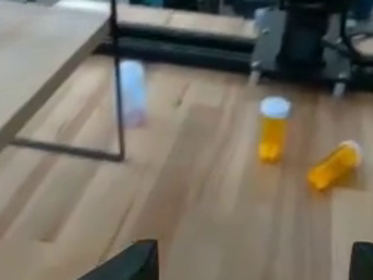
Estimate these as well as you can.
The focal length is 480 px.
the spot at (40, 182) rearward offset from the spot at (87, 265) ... 8.2 cm
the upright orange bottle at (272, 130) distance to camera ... 47.1 cm
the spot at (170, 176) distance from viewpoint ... 47.1 cm
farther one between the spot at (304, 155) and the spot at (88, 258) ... the spot at (304, 155)
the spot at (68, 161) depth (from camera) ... 48.9 cm
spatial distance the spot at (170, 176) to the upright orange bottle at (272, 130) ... 11.0 cm
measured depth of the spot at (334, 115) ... 57.2 cm
